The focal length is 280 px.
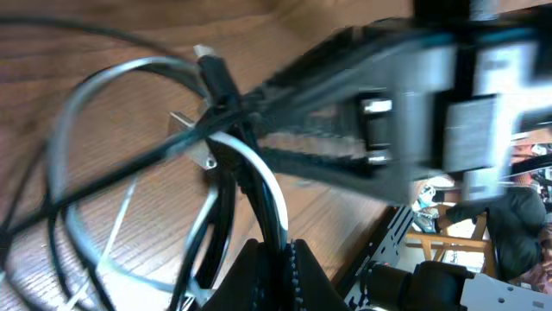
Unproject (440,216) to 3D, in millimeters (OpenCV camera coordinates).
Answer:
(1019, 378, 1746)

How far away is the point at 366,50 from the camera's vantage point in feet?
0.297

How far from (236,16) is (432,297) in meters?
0.417

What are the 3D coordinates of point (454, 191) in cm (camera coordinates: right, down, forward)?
(6.5, 1.3, 10.3)

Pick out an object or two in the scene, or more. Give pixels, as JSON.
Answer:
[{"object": "white cable", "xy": [269, 183]}, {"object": "black cable", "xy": [226, 95]}]

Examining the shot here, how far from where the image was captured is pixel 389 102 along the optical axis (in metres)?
0.097

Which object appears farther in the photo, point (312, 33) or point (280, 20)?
point (312, 33)

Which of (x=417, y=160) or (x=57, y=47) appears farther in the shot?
(x=57, y=47)

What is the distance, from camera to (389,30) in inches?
3.67

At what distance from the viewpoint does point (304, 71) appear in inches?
5.41

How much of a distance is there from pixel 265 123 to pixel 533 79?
10.0 centimetres

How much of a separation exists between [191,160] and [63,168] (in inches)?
4.11

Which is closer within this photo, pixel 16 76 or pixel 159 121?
pixel 16 76

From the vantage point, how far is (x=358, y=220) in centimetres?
48.5

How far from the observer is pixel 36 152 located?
0.686ft

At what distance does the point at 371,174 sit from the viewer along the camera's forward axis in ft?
0.365

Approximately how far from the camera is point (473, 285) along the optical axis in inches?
12.79
